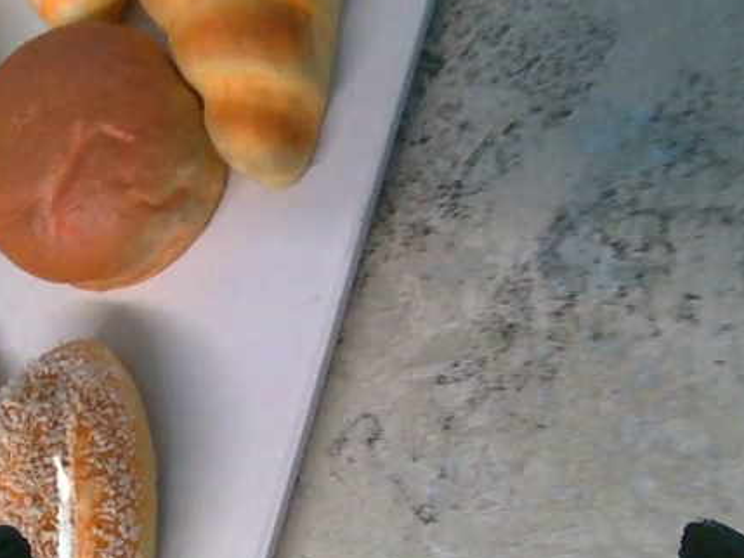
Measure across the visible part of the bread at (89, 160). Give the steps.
True size ≈ 8.5 cm
Endpoints: (30, 42), (147, 276)
Apparent size = √((147 - 30)² + (276 - 42)²) = 262 px
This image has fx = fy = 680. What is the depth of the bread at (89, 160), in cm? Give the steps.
Distance = focal length × true size / apparent size = 680 × 8.5 / 262 = 22.1 cm
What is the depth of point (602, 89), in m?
0.197
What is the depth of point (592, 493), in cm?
18.9
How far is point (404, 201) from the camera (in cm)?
21.7
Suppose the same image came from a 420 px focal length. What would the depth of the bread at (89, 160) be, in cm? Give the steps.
Distance = focal length × true size / apparent size = 420 × 8.5 / 262 = 13.6 cm
